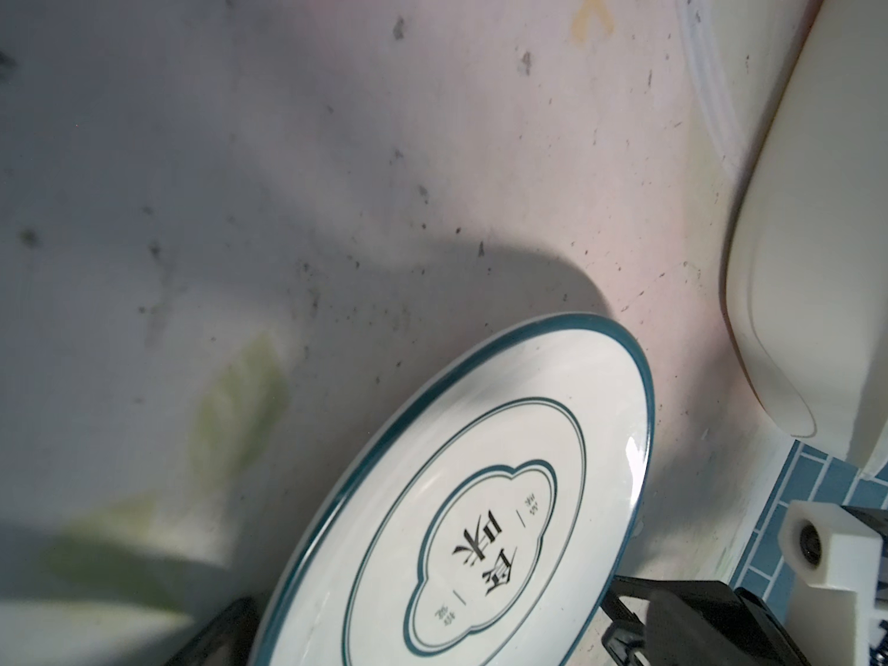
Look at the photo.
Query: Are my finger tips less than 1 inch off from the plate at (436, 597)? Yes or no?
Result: No.
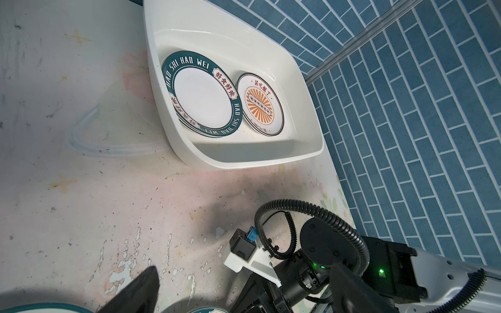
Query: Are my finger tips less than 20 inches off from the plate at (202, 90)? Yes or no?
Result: Yes.
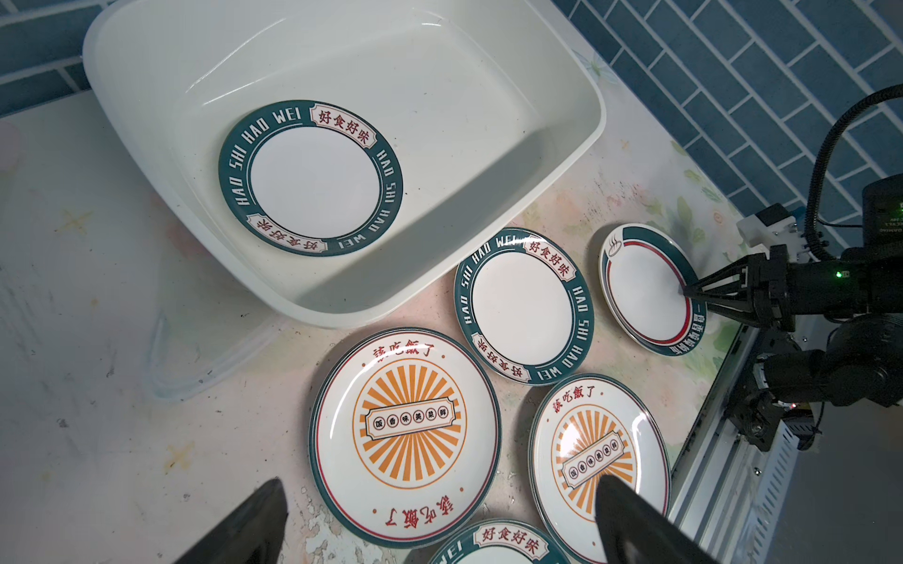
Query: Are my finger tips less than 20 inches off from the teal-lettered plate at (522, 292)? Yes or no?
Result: Yes.
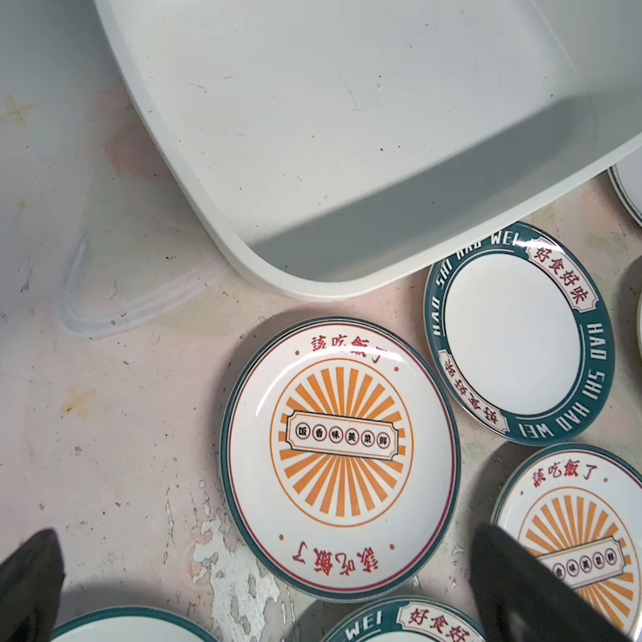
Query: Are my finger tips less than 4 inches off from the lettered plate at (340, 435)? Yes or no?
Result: No.
